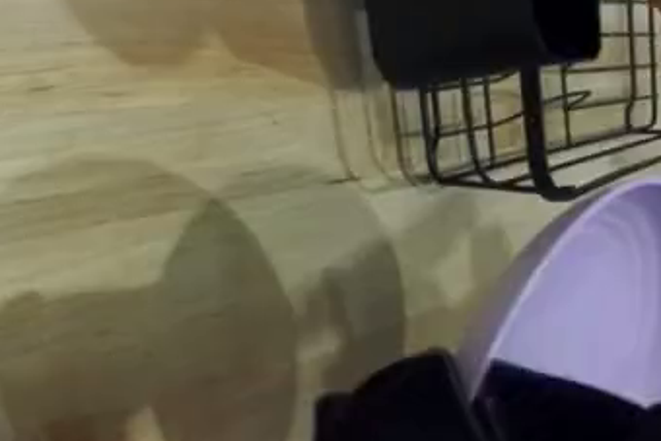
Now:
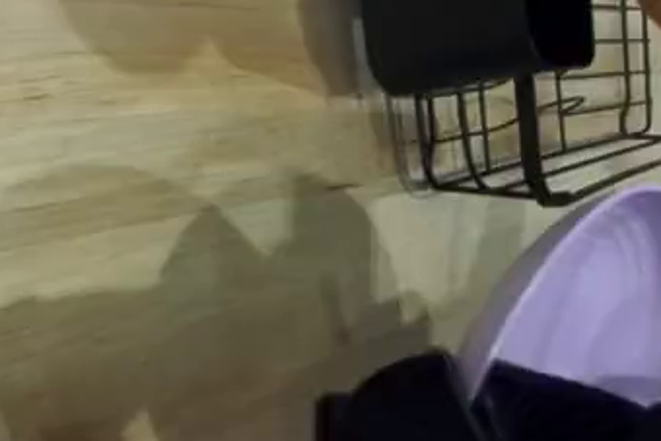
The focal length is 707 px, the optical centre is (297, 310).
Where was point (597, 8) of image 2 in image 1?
[604, 1]
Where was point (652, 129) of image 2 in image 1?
[657, 123]
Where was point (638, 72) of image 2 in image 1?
[644, 66]
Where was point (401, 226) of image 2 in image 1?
[405, 221]
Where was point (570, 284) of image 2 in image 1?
[576, 279]
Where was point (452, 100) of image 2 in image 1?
[456, 93]
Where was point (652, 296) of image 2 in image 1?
[658, 291]
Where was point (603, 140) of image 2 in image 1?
[609, 135]
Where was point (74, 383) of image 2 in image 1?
[77, 376]
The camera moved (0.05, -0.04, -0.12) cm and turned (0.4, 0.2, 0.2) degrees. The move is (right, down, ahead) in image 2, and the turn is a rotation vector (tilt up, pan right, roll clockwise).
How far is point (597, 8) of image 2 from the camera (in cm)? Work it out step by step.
In image 1: (604, 1)
Lens distortion: small
With the camera's turn undone = (604, 1) rotated by (-0.4, -0.2, -0.2) degrees = (599, 6)
Disparity in x = 599 − 597 = 2 px, too small to triangulate
Depth ≈ 61.1 cm
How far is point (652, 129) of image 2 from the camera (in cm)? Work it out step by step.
In image 1: (657, 123)
Lens distortion: small
With the camera's turn undone = (657, 123) rotated by (-0.4, -0.2, -0.2) degrees = (653, 127)
Disparity in y = 127 − 129 = -2 px, too small to triangulate
Depth ≈ 71.7 cm
